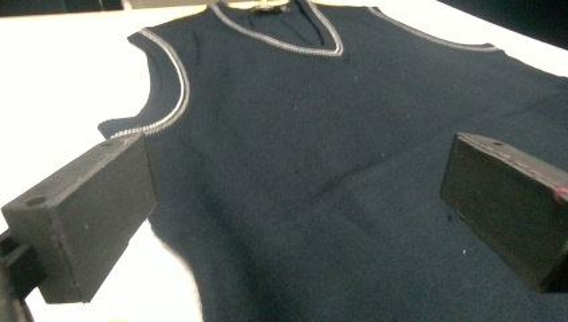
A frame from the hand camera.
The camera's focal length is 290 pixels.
**Question:** distance from camera to the spot at (235, 299) (m)? Roughly is fine.
**Answer:** 0.13 m

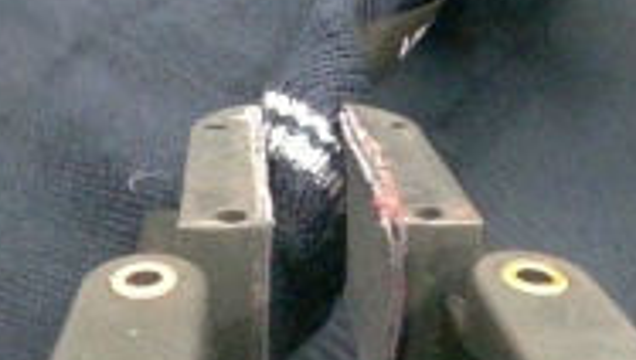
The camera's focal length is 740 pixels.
**Question:** distance from camera to the spot at (158, 86) (m)? Roughly is fine.
**Answer:** 0.21 m

